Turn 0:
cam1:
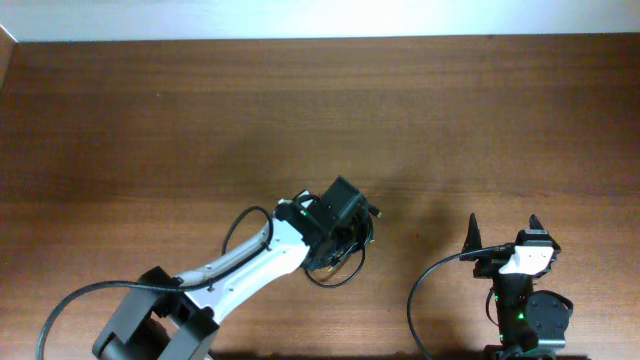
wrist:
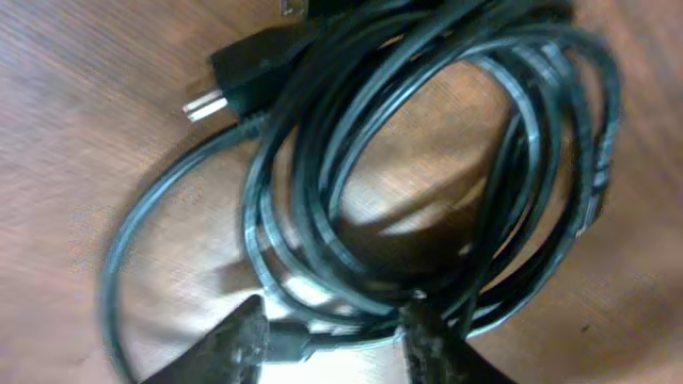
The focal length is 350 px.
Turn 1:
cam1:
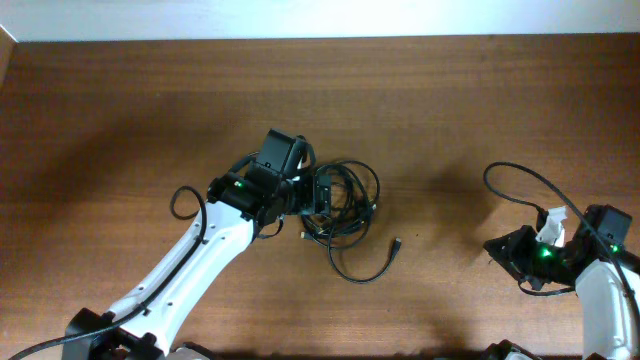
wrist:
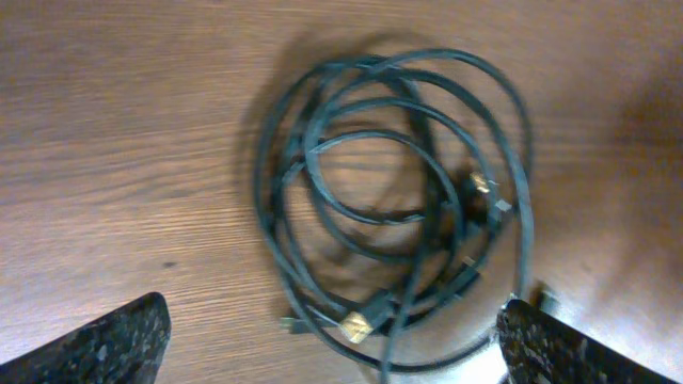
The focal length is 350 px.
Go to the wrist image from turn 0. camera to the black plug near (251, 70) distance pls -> Roughly 94 mm from the viewpoint.
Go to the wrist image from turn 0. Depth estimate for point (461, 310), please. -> Looks like 140 mm.
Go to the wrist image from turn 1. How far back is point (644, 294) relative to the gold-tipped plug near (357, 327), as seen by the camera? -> by 78 mm
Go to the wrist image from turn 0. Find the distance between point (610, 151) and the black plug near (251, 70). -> They're about 140 mm apart.
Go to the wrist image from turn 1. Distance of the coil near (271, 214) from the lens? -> It's 213 mm away.
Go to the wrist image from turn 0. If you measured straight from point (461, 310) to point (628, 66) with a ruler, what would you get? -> Straight line: 119 mm.
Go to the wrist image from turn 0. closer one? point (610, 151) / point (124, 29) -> That's point (124, 29).
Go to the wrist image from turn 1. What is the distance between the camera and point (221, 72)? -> Approximately 203 mm.
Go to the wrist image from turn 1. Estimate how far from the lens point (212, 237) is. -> It's roughly 205 mm from the lens.
